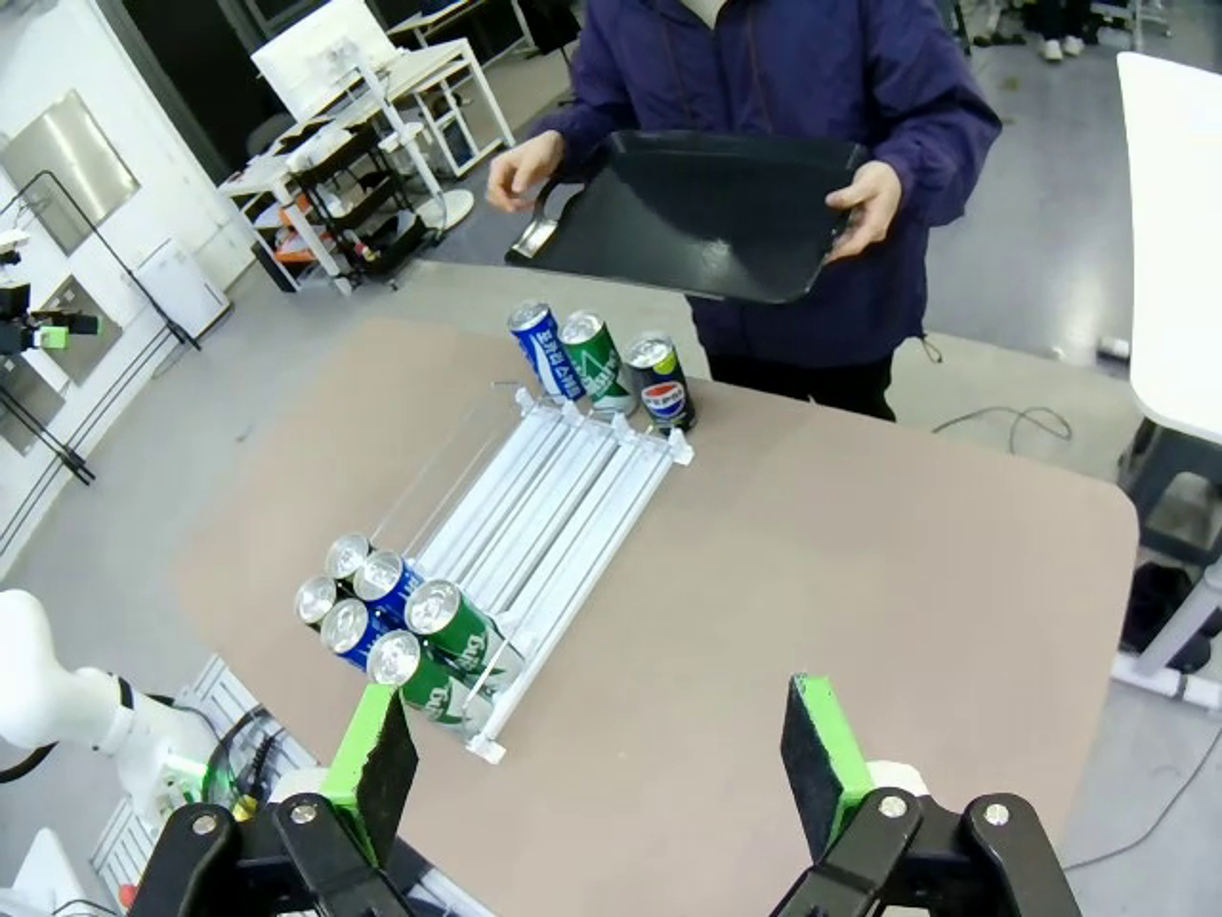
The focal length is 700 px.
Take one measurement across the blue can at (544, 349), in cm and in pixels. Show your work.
Physical size ≈ 12.7 cm
Edge pixels: (522, 304), (569, 398)
Apparent size = √((569 − 522)² + (398 − 304)²) = 105 px
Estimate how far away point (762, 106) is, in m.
0.67
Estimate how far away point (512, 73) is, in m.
4.34
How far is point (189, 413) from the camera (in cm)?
297.6
